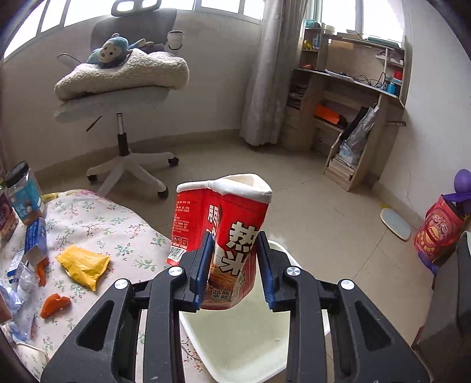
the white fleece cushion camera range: 41.9 cm
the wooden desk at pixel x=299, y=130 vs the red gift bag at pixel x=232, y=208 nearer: the red gift bag
